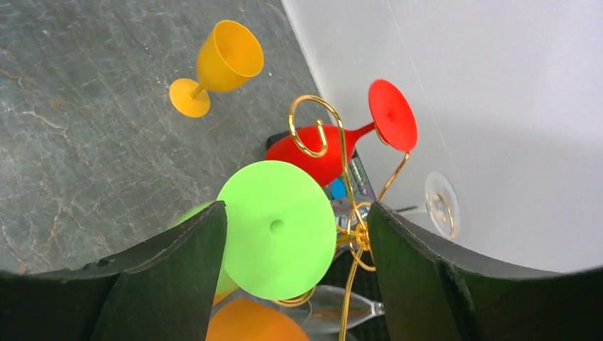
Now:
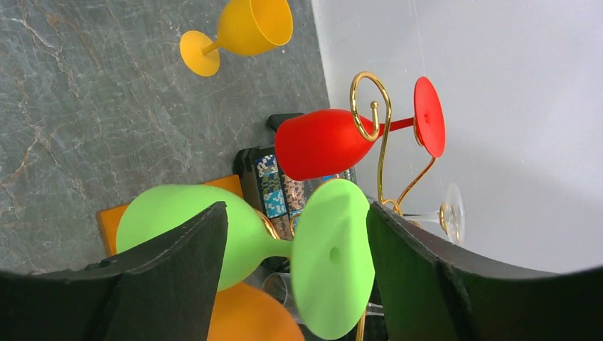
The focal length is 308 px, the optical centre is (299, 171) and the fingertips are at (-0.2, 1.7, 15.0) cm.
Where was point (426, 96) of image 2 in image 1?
[385, 96]
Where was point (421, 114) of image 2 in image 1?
[381, 115]
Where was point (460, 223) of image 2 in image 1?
[452, 209]
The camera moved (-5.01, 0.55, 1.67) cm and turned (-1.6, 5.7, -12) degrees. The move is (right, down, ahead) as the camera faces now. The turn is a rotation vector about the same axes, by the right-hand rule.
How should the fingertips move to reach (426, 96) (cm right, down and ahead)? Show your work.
In image 1: (385, 96)
Lens distortion: small
With the camera's turn undone = (385, 96) rotated by (1.6, -5.7, 12) degrees = (368, 105)
Shift in x = 368 - 426 = -58 px
Pixels from centre = 368 - 299 = 69 px
Depth = (focal length * move right - pixels from centre * move ahead) / shift = (308 * (-5.01) - 69 * 1.67) / (-58) = (-1543.08 - 115.23) / (-58) = -1658.31 / (-58) = 28.6 cm
Right of the camera = (x - centre x) * depth / focal length = (426 - 299) * 28.6 / 308 = 11.8 cm
Down from the camera = (y - centre y) * depth / focal length = (96 - 171) * 28.6 / 308 = -7.0 cm
From the fingertips = (right, down, depth) - fingertips = (11.8, -7.0, 28.6) - (-0.2, 1.7, 15.0) = (12.0, -8.7, 13.6) cm
Between the fingers? no
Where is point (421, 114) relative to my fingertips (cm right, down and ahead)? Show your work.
In image 1: (381, 115)
Lens distortion: small
With the camera's turn undone = (381, 115) rotated by (1.6, -5.7, 12) degrees = (360, 122)
Shift in x = 360 - 421 = -61 px
Pixels from centre = 360 - 299 = 61 px
Depth = (focal length * move right - pixels from centre * move ahead) / shift = (308 * (-5.01) - 61 * 1.67) / (-61) = (-1543.08 - 101.87) / (-61) = -1644.95 / (-61) = 27.0 cm
Right of the camera = (x - centre x) * depth / focal length = (421 - 299) * 27.0 / 308 = 10.7 cm
Down from the camera = (y - centre y) * depth / focal length = (114 - 171) * 27.0 / 308 = -5.0 cm
From the fingertips = (right, down, depth) - fingertips = (10.7, -5.0, 27.0) - (-0.2, 1.7, 15.0) = (10.9, -6.7, 12.0) cm
Between the fingers? no
